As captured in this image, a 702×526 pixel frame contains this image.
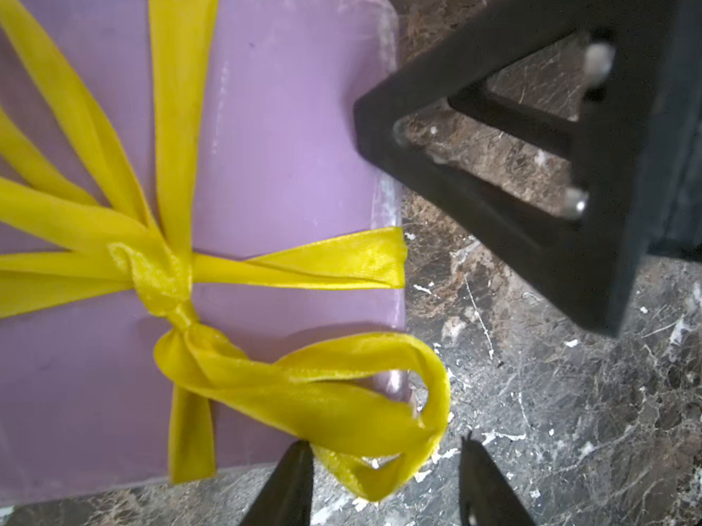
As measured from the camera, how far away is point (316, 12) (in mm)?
105

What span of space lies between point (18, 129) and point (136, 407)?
2.68 inches

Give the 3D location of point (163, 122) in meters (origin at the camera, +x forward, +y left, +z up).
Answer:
(0.098, 0.048, 0.034)

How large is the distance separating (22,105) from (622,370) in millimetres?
287

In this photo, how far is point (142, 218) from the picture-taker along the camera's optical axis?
91mm

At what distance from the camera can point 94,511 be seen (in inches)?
6.49

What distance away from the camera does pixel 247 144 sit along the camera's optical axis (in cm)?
10.1

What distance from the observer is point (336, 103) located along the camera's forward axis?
10.5cm

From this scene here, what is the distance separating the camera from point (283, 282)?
100mm

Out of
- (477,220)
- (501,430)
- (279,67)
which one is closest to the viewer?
(477,220)

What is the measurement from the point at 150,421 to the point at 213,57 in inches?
3.61

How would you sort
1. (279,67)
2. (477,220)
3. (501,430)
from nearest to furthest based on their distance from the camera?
(477,220), (279,67), (501,430)

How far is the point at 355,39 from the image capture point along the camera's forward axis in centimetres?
10.6

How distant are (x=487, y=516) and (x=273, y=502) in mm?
43

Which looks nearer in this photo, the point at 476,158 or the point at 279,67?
the point at 279,67

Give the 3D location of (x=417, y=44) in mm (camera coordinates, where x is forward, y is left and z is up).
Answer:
(192, -38, 113)

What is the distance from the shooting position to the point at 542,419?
0.195 m

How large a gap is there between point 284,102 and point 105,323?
72mm

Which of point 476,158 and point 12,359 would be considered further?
point 476,158

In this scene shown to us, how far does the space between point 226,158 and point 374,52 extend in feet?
0.173

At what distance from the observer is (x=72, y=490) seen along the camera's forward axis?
9.5 centimetres

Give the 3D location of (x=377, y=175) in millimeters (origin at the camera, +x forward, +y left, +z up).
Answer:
(106, -9, 25)
